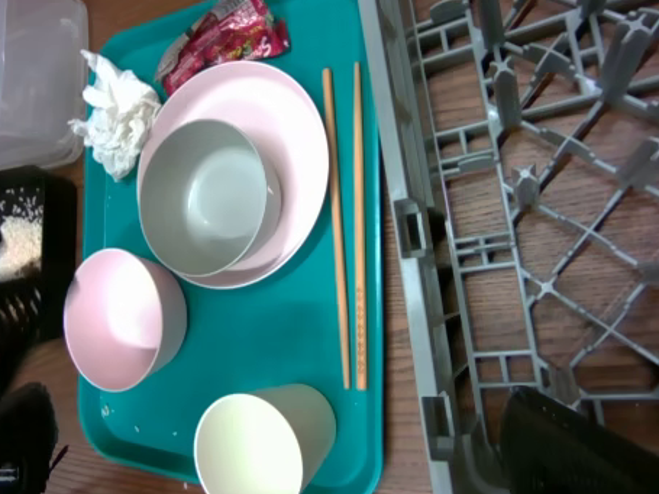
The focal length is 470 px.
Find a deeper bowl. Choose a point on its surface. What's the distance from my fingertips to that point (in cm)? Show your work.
Where the fingertips would meet: pixel (274, 410), depth ~ 9.5 cm
Deeper bowl: pixel (210, 197), depth ~ 40.2 cm
Forward = object depth - fingertip depth = 40.2 - 9.5 = 30.7 cm
Right of the fingertips ~ -5.5 cm
Down from the fingertips ~ -6.9 cm
Total distance = sqrt(forward**2 + right**2 + down**2) = sqrt(30.7**2 + (-5.5)**2 + (-6.9)**2) = 31.9 cm
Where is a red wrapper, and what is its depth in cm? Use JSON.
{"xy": [239, 32], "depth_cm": 37.8}
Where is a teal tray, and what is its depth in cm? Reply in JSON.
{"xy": [261, 333], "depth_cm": 37.8}
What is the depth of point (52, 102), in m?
0.477
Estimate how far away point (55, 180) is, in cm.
47.8
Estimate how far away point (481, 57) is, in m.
0.301
